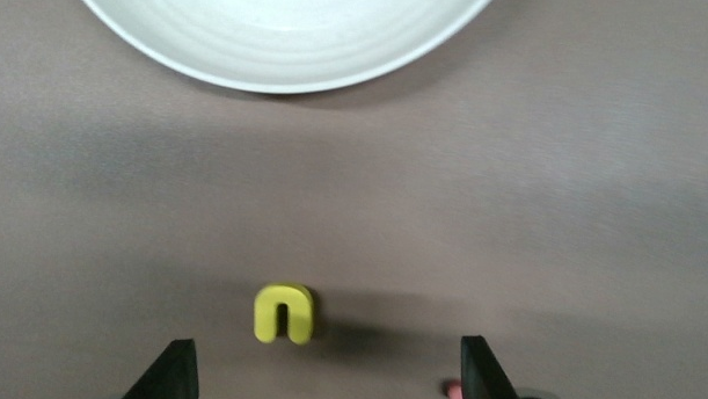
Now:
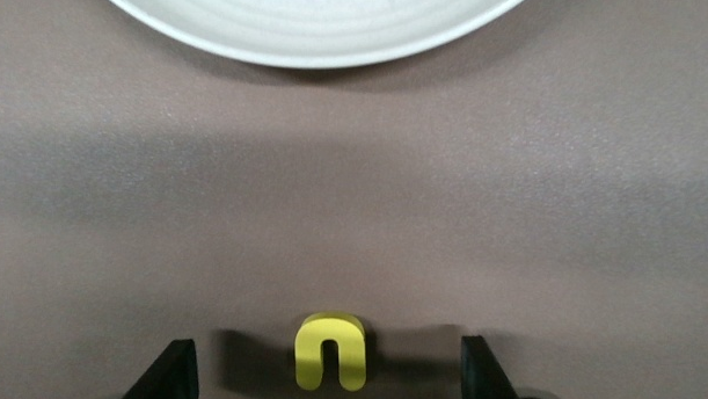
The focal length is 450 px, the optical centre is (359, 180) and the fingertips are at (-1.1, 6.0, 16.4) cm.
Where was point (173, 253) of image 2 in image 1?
[161, 231]
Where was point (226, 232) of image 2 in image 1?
[204, 215]
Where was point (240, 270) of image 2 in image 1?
[215, 245]
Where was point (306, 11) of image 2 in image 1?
[273, 43]
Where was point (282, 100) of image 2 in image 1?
[252, 112]
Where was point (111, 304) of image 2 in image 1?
[110, 269]
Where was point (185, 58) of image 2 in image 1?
[175, 76]
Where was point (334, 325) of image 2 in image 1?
[286, 292]
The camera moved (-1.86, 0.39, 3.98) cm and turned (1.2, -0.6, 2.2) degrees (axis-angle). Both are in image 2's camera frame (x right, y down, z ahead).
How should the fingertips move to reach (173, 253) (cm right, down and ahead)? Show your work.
Same point in image 1: (161, 231)
Lens distortion: small
Corrected for the turn = (161, 231) rotated by (-1.2, 0.6, -2.2) degrees = (168, 248)
Disparity in x = 168 - 173 = -5 px, too small to triangulate
Depth ≈ 15.9 cm
Right of the camera = (x - centre x) · depth / focal length = (173 - 359) · 15.9 / 450 = -6.6 cm
Down from the camera = (y - centre y) · depth / focal length = (253 - 180) · 15.9 / 450 = 2.6 cm
From the fingertips = (right, down, depth) - fingertips = (-6.6, 2.6, 15.9) - (-1.1, 6.0, 16.4) = (-5.5, -3.4, -0.5) cm
Is that point where the fingertips would close? no
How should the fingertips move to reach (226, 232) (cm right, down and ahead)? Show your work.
Same point in image 1: (204, 215)
Lens distortion: small
Corrected for the turn = (204, 215) rotated by (-1.2, 0.6, -2.2) degrees = (211, 230)
Disparity in x = 211 - 226 = -15 px
Pixels from centre = 211 - 359 = -148 px
Depth = (focal length · move right - pixels from centre · move ahead) / disparity = (450 · (-1.86) - (-148) · 3.98) / (-15) = (-837 - (-589.04)) / (-15) = -247.96 / (-15) = 16.5 cm
Right of the camera = (x - centre x) · depth / focal length = (226 - 359) · 16.5 / 450 = -4.9 cm
Down from the camera = (y - centre y) · depth / focal length = (232 - 180) · 16.5 / 450 = 1.9 cm
From the fingertips = (right, down, depth) - fingertips = (-4.9, 1.9, 16.5) - (-1.1, 6.0, 16.4) = (-3.8, -4.1, 0.1) cm
Is that point where the fingertips would close? no
